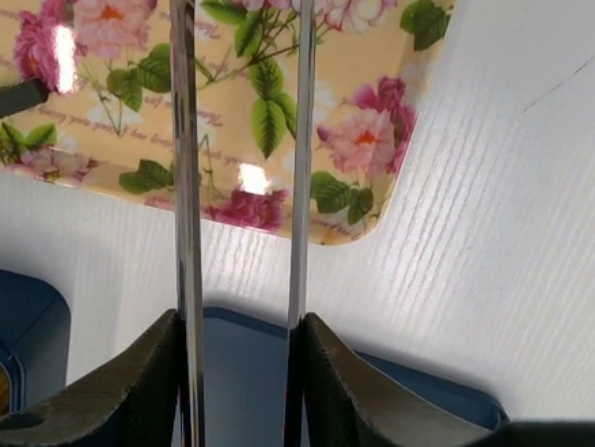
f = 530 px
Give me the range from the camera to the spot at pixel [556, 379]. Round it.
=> 28 cm
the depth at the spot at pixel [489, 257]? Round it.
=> 25 cm
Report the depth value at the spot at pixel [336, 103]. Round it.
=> 23 cm
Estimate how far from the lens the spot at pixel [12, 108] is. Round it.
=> 22 cm
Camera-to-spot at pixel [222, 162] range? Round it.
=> 24 cm
